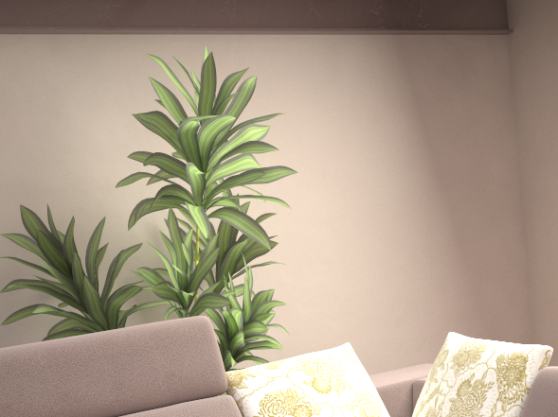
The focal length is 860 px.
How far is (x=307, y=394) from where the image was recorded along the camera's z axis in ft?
8.91

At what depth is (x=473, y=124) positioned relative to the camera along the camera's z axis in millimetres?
4481

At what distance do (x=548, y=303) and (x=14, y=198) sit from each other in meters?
2.66

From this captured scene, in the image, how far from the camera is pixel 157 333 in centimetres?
269

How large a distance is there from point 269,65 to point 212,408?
182cm

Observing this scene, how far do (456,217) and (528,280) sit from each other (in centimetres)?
58

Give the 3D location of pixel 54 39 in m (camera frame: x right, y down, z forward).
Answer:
(-0.85, -0.62, 3.58)

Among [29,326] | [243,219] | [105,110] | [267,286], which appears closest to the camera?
[243,219]

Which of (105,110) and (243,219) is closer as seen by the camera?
(243,219)

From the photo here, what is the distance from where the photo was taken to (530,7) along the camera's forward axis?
448 cm

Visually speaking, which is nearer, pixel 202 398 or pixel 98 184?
pixel 202 398

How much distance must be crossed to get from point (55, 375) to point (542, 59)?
2977mm

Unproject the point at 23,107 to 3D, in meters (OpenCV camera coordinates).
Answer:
(-0.96, -0.36, 3.49)

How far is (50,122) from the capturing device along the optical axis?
3531mm

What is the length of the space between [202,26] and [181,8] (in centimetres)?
10

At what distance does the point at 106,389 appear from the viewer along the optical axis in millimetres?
2552

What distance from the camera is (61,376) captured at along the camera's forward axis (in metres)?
2.51

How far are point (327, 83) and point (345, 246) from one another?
726 mm

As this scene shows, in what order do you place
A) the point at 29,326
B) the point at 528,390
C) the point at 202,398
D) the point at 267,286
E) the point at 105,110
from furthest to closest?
the point at 267,286
the point at 105,110
the point at 29,326
the point at 202,398
the point at 528,390

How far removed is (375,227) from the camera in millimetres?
4162

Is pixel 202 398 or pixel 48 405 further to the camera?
pixel 202 398

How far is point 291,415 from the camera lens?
2.66 meters

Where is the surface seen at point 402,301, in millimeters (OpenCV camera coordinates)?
(601, 444, 4196)
